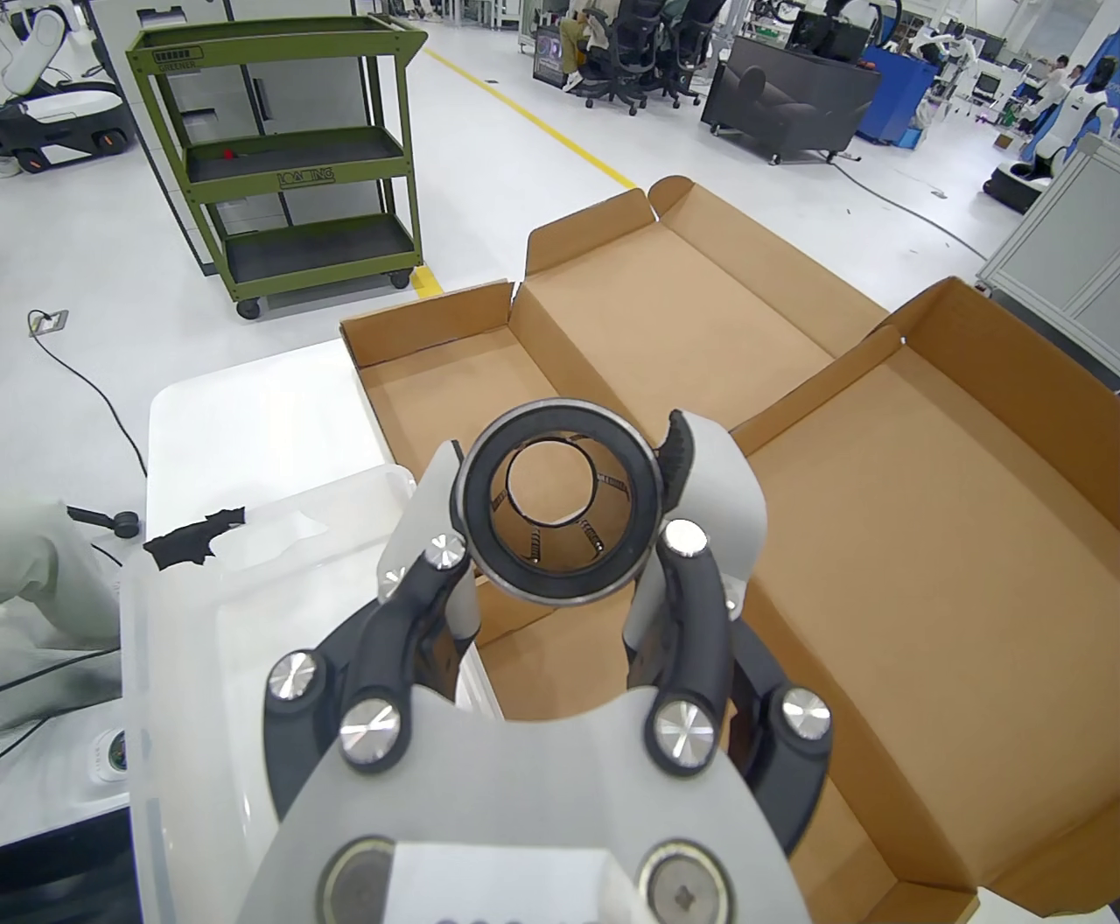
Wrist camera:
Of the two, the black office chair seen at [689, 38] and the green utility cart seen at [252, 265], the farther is the black office chair.
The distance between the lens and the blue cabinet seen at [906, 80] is 2.58 meters.
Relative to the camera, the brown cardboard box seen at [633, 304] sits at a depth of 0.47 meters.
